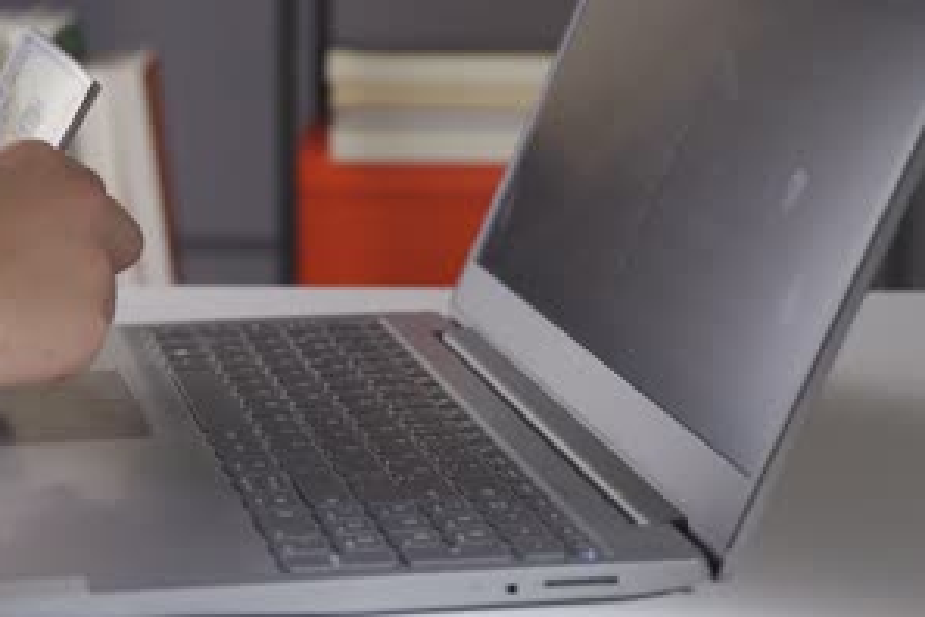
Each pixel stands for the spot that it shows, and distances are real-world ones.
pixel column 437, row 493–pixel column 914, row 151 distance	0.21 meters
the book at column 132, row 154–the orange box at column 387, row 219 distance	0.21 meters
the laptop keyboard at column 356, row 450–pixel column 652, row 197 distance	0.16 meters
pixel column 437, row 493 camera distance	1.22 meters
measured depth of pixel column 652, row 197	1.33 meters
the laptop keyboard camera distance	1.28 meters
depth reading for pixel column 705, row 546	1.18 meters
